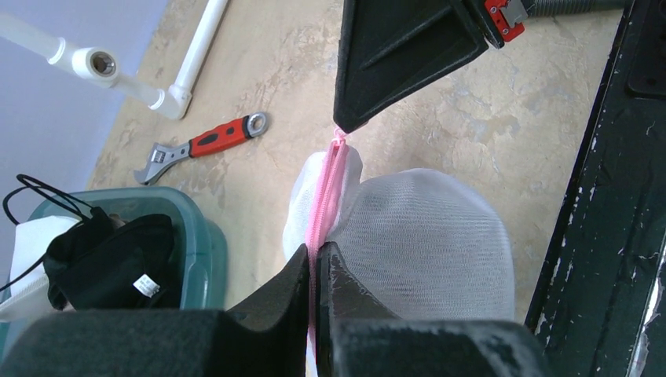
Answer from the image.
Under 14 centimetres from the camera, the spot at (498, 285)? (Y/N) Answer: N
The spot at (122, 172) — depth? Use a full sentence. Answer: In camera coordinates, the spot at (122, 172) has a depth of 56.4 centimetres.
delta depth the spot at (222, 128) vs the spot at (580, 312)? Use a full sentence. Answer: Taking the spot at (580, 312) as the reference, the spot at (222, 128) is farther away by 20.3 centimetres.
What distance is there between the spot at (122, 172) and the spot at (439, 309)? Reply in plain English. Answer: Straight-line distance, the spot at (122, 172) to the spot at (439, 309): 57.7 centimetres.
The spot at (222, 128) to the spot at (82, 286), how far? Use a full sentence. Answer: The estimated distance from the spot at (82, 286) to the spot at (222, 128) is 24.4 centimetres.
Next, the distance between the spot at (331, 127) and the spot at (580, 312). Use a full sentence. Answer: Going straight from the spot at (331, 127) to the spot at (580, 312) covers 29.9 centimetres.
